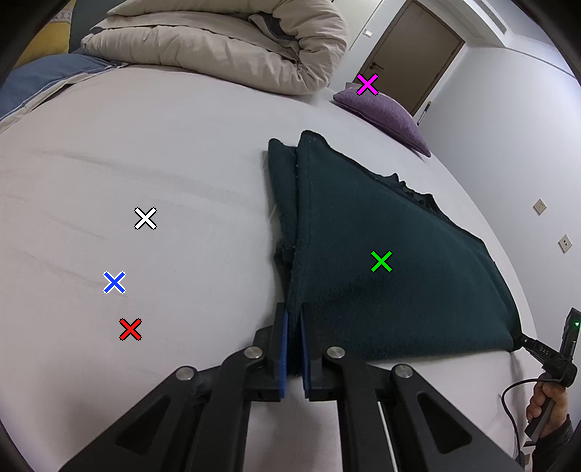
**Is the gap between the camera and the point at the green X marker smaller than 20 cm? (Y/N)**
Y

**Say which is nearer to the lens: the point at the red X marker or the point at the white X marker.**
point at the red X marker

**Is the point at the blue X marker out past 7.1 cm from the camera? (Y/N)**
Y

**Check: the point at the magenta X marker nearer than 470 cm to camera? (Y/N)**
Y

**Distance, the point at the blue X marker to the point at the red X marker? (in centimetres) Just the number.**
3.0

